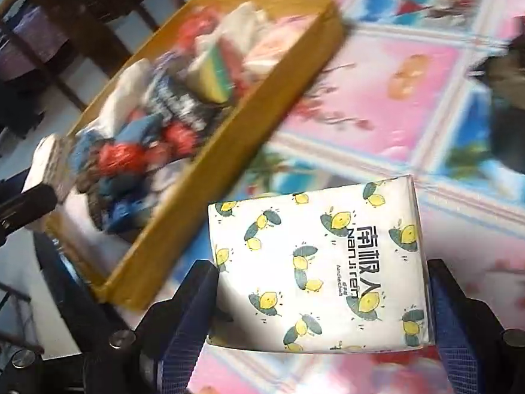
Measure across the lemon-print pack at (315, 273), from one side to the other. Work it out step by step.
True size ≈ 5.1 cm
Edges: (304, 191), (326, 353)
Size in the image = sqrt((326 - 304)^2 + (353 - 191)^2) = 163 px
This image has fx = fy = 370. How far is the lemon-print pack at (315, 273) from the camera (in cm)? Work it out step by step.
Depth = focal length * true size / size in the image = 370 * 5.1 / 163 = 11.6 cm
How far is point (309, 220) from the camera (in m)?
0.114
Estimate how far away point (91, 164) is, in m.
0.291
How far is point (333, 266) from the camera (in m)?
0.108
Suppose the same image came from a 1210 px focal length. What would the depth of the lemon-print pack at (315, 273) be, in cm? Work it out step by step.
Depth = focal length * true size / size in the image = 1210 * 5.1 / 163 = 37.9 cm
